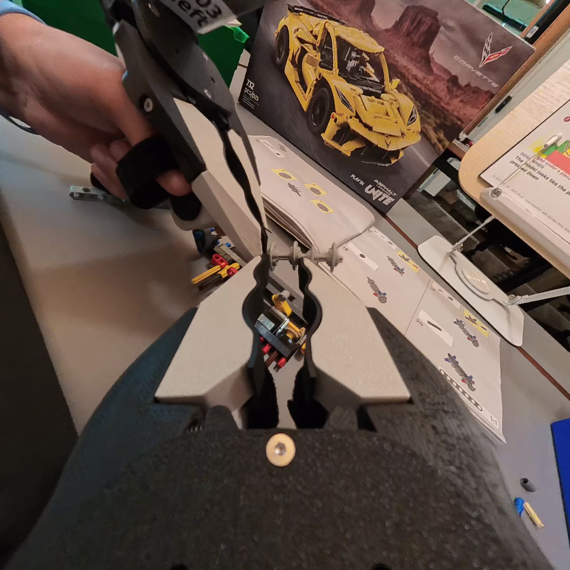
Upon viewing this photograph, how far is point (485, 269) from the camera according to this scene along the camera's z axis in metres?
2.448

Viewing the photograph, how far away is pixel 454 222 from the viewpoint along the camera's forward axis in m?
3.224

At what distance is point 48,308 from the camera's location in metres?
0.148

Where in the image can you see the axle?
(298, 255)

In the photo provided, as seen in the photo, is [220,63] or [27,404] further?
[220,63]

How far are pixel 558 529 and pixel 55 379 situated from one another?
40.9cm

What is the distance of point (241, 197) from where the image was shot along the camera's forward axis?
0.145m

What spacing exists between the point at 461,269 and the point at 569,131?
228mm

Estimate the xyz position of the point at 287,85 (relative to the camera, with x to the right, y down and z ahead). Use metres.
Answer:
(0.004, -0.366, 0.439)

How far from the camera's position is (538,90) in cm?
31.9

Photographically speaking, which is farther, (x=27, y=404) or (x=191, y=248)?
(x=191, y=248)

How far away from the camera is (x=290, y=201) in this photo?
322 mm

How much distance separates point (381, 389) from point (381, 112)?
18.80 inches

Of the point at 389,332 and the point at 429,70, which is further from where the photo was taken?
the point at 429,70

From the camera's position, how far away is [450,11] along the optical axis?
31.4cm

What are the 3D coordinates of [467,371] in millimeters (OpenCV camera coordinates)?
(218, 103, 286)

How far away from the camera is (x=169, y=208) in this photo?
23.7 centimetres

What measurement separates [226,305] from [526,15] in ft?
19.744
